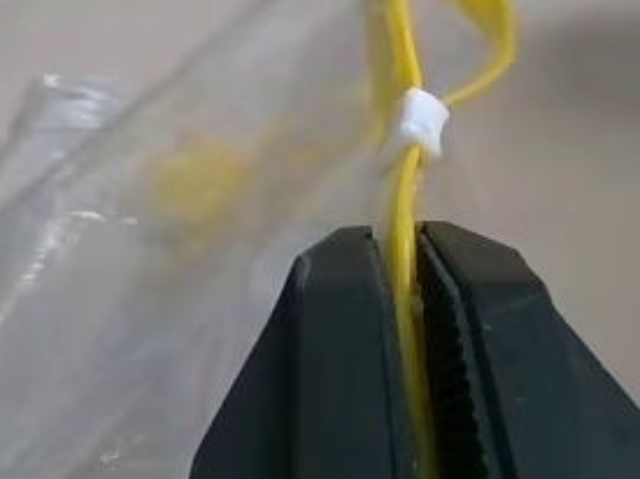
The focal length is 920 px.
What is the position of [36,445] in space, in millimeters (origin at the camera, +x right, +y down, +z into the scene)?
(-65, 48, 213)

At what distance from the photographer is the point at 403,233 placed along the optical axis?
0.314 feet

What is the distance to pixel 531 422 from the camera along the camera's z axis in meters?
0.07

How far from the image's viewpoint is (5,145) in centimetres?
34.6

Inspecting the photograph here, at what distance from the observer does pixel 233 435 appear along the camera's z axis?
0.07 metres

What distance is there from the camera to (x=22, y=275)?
0.27 m

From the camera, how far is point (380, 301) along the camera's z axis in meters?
0.08

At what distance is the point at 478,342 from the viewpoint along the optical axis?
0.242 feet

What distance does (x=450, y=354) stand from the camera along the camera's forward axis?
0.253 feet

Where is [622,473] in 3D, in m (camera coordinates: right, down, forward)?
(0.021, 0.016, 0.065)

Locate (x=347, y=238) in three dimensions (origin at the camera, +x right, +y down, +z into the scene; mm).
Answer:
(3, 0, 90)

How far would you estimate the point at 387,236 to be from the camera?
0.321 ft
